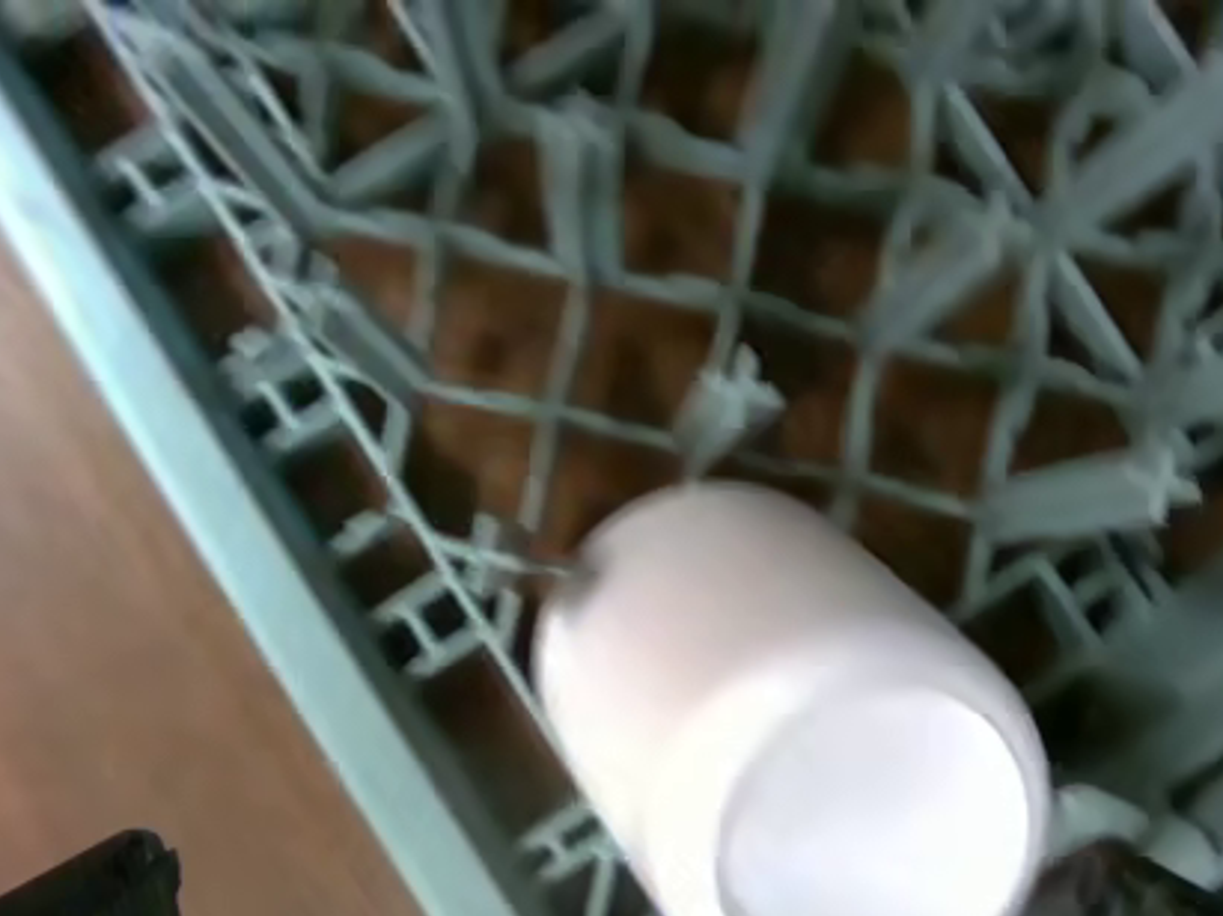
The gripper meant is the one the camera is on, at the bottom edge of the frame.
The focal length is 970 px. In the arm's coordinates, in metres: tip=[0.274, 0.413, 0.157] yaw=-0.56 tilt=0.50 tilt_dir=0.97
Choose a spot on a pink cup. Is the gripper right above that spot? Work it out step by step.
Pink cup: at (790, 777)
Going straight down, the gripper lands at: (603, 708)
Gap right in the picture ≈ 0.025 m
Gap up in the picture ≈ 0.004 m
Picture right, in the arm's axes = (cos(yaw), sin(yaw)) = (cos(-0.56), sin(-0.56)) = (0.847, -0.531)
Picture up, in the arm's axes = (-sin(yaw), cos(yaw)) = (0.531, 0.847)
Move = gap right × picture right + gap up × picture up = 0.025 × (0.847, -0.531) + 0.004 × (0.531, 0.847) = (0.023, -0.010) m
Target = tip + move = (0.274, 0.413) + (0.023, -0.010) = (0.297, 0.403) m
Length of the move = √(0.023² + (-0.010)²) = 0.025 m
Lined up (within 0.02 m)? 0.025 ≥ 0.02, so no
